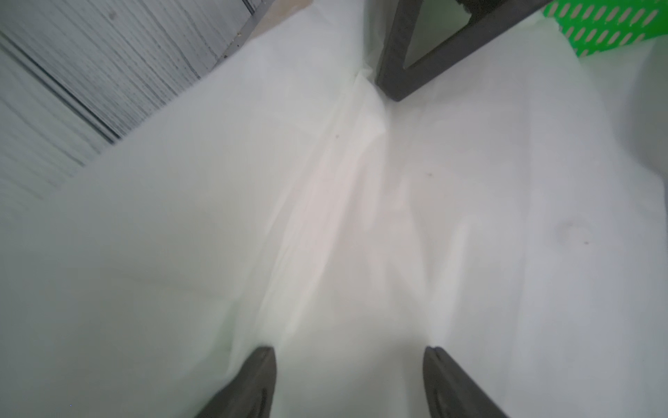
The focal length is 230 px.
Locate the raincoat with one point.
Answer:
[325, 217]

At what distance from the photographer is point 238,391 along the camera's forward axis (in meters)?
0.07

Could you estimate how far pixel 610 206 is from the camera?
4.25 inches

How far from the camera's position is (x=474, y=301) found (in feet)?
0.34

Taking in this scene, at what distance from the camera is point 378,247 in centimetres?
11.4

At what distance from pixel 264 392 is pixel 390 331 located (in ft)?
0.18

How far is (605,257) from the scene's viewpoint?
0.10 meters

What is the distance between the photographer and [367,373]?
9.9 centimetres

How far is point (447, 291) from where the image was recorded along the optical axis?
0.10 metres

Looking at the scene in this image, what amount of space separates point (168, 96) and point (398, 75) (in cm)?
25.9

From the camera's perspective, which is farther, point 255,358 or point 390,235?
point 390,235

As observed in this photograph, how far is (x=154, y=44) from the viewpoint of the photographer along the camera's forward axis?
0.22 metres

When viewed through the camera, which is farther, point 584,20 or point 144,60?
point 144,60

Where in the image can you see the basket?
[607,25]

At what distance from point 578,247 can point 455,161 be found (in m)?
0.06

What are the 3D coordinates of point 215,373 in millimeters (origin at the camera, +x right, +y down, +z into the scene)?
(-53, 59, 97)

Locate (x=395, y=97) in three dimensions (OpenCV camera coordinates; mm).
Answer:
(24, -53, 106)

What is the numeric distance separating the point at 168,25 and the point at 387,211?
279mm
